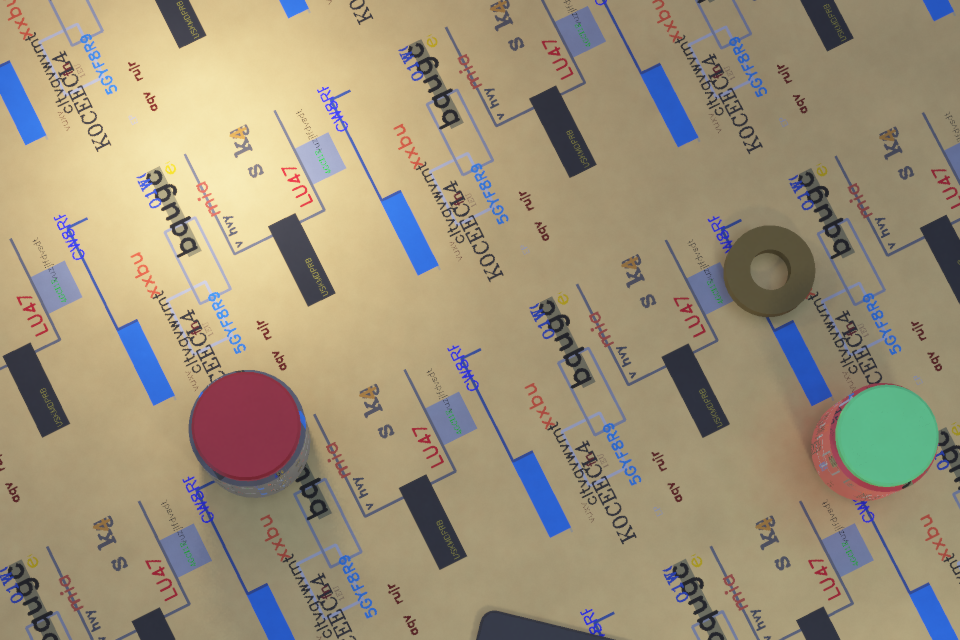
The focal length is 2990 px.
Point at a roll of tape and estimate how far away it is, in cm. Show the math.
Pixel: (777, 246)
Edges: (742, 307), (796, 235)
Size in the image = sqrt((796 - 742)^2 + (307 - 235)^2) = 90 px
True size ≈ 7.1 cm
Distance = focal length * true size / size in the image = 2990 * 7.1 / 90 = 235.9 cm
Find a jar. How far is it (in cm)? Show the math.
Pixel: (250, 433)
Edges: (194, 452), (304, 415)
Size in the image = sqrt((304 - 194)^2 + (452 - 415)^2) = 116 px
True size ≈ 8.4 cm
Distance = focal length * true size / size in the image = 2990 * 8.4 / 116 = 216.5 cm
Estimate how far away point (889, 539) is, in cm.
233.2
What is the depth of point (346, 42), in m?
2.37
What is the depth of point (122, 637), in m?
2.31
